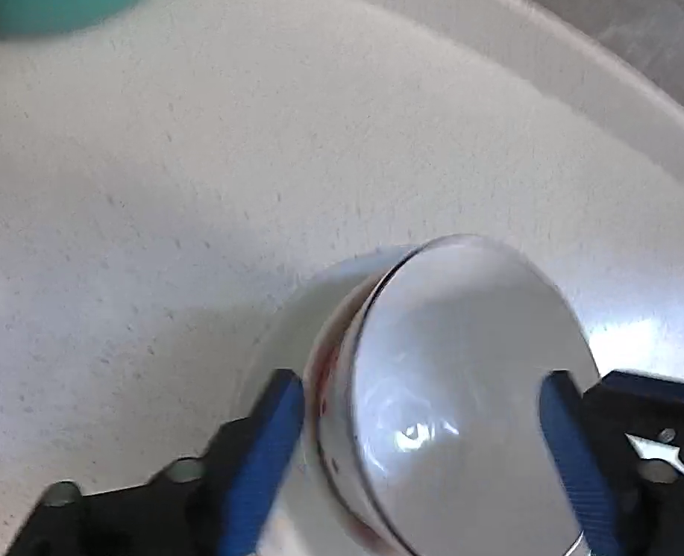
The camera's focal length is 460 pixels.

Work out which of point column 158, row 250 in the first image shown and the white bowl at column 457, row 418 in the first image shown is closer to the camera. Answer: white bowl at column 457, row 418 in the first image shown
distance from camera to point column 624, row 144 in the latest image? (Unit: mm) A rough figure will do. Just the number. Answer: 412
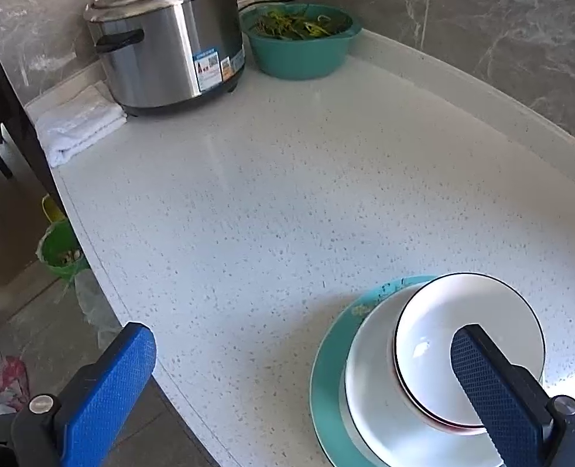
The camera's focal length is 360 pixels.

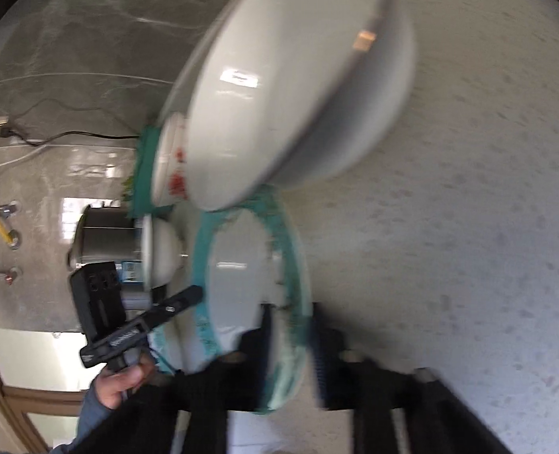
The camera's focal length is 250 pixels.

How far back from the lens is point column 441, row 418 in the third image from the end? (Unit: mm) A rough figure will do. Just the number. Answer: 123
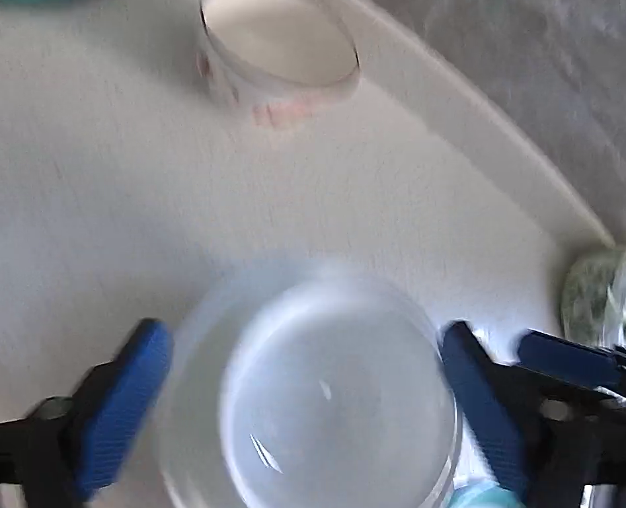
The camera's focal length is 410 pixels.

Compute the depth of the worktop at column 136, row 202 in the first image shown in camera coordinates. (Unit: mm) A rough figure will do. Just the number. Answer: 266
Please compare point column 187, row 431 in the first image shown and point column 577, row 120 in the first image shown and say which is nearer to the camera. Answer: point column 187, row 431 in the first image shown
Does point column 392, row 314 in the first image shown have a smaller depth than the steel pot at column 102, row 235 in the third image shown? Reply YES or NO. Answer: YES
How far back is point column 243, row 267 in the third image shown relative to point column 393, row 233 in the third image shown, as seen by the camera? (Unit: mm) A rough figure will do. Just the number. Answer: 96
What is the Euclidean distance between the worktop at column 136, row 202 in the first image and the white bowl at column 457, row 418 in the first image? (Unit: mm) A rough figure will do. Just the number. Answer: 232
